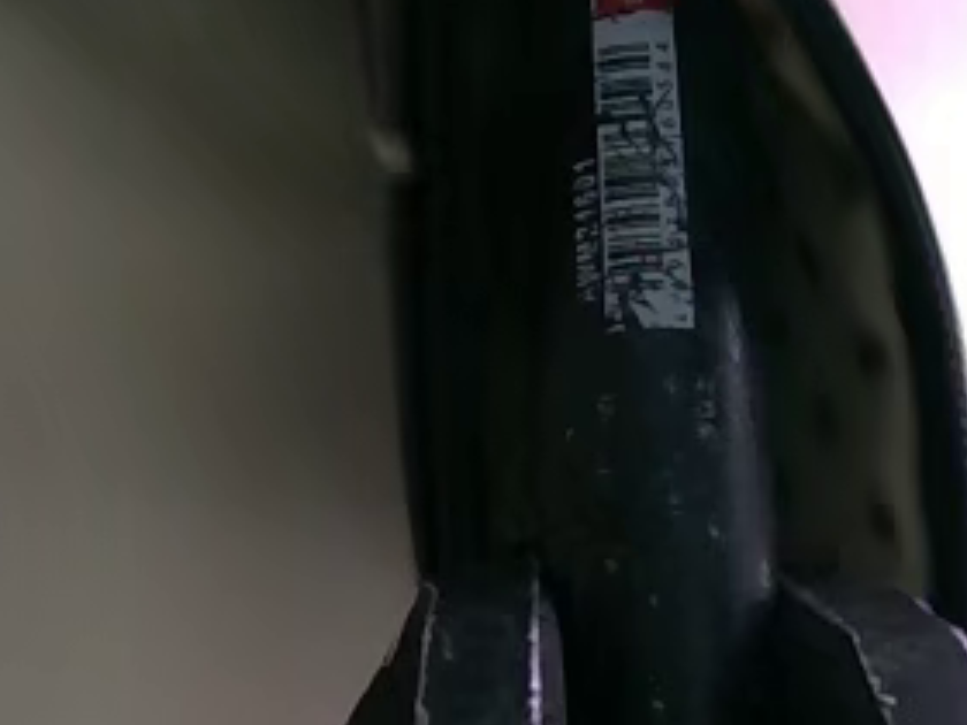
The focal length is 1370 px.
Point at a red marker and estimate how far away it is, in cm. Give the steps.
Location: (633, 312)
Edges: (553, 592), (770, 580)
Size in pixels = sqrt((770 - 553)**2 + (592 - 580)**2) = 217 px
Real size ~ 1.5 cm
Depth = focal length * real size / size in pixels = 1370 * 1.5 / 217 = 9.5 cm
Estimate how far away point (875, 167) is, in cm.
11.4
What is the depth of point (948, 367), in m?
0.11
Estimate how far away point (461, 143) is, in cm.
12.4
